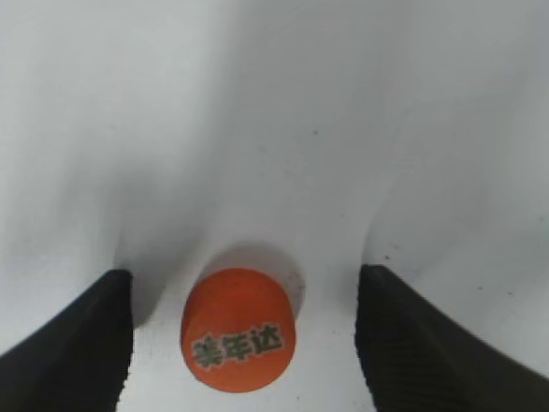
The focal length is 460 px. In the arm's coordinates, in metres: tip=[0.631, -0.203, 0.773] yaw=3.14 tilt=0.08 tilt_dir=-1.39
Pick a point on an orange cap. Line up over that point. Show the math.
Orange cap: pixel (238, 327)
Going straight down, the gripper lands at: (247, 303)
Offset right in the picture ≈ -0.003 m
Offset up in the picture ≈ 0.004 m
Picture right, in the arm's axes = (cos(yaw), sin(yaw)) = (cos(3.14), sin(3.14)) = (-1.000, 0.002)
Picture up, in the arm's axes = (-sin(yaw), cos(yaw)) = (-0.002, -1.000)
Move = offset right × picture right + offset up × picture up = -0.003 × (-1.000, 0.002) + 0.004 × (-0.002, -1.000) = (0.003, -0.004) m
Target = tip + move = (0.631, -0.203) + (0.003, -0.004) = (0.634, -0.207) m
Distance to move = √(0.003² + (-0.004)²) = 0.005 m
Lined up before the move (within 0.02 m)? 0.005 < 0.02, so yes
